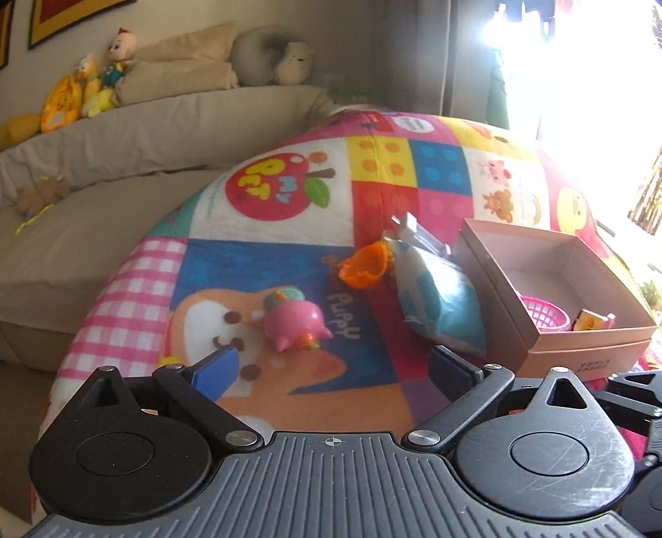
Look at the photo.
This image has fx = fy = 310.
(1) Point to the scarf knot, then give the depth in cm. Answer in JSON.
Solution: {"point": null, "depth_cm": null}
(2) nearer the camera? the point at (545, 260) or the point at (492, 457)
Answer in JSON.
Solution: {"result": "point at (492, 457)"}
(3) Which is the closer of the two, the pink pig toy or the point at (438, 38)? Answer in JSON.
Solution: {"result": "pink pig toy"}
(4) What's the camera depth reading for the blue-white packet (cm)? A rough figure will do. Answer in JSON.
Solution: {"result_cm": 25}
